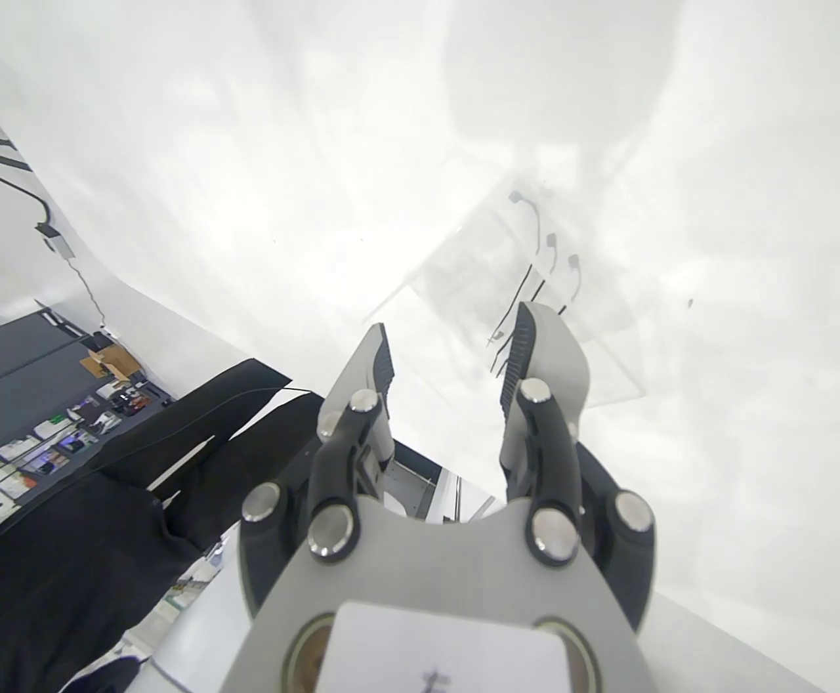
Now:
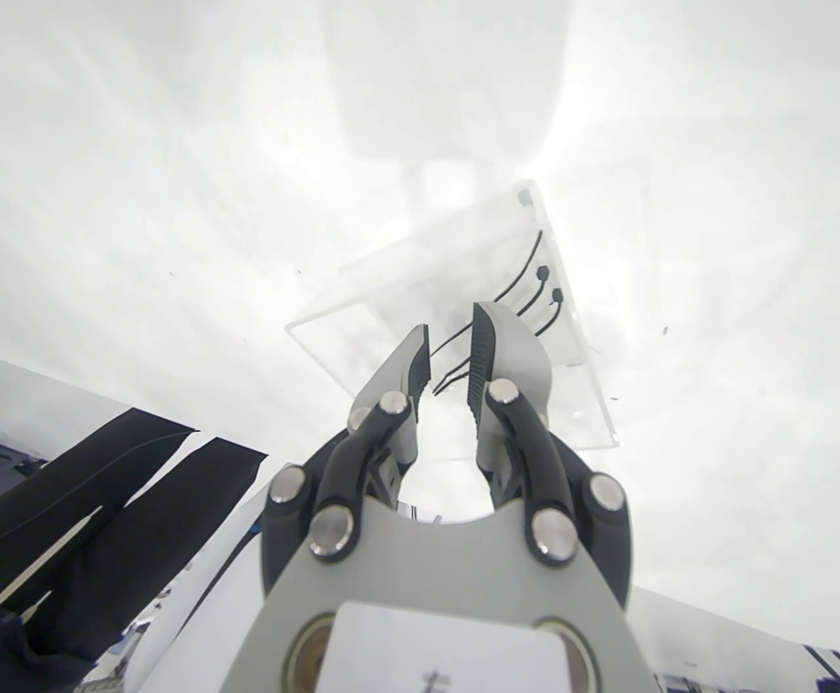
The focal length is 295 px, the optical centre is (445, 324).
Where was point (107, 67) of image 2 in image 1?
[241, 79]
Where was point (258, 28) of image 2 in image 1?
[340, 41]
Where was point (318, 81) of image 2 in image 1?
[380, 78]
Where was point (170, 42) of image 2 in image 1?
[282, 57]
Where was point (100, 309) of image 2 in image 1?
[226, 268]
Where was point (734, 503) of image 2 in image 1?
[791, 518]
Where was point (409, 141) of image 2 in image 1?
[448, 122]
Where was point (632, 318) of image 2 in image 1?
[657, 288]
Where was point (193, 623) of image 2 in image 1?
hidden
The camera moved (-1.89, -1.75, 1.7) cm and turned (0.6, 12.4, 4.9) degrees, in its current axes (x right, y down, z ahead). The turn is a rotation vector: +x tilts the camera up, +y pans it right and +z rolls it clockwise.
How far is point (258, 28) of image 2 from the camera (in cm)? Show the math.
In image 1: (340, 41)
Lens distortion: small
With the camera's turn undone = (340, 41) rotated by (-0.6, -12.4, -4.9) degrees = (235, 27)
Parallax in x = 235 - 258 = -23 px
Pixels from centre = 235 - 445 = -210 px
Depth = (focal length * move right - pixels from centre * move ahead) / parallax = (295 * (-1.89) - (-210) * 1.7) / (-23) = (-557.55 - (-357)) / (-23) = -200.55 / (-23) = 8.7 cm
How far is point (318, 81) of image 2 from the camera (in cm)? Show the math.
In image 1: (380, 78)
Lens distortion: small
With the camera's turn undone = (380, 78) rotated by (-0.6, -12.4, -4.9) degrees = (286, 73)
Parallax in x = 286 - 318 = -32 px
Pixels from centre = 286 - 445 = -159 px
Depth = (focal length * move right - pixels from centre * move ahead) / parallax = (295 * (-1.89) - (-159) * 1.7) / (-32) = (-557.55 - (-270.3)) / (-32) = -287.25 / (-32) = 9.0 cm
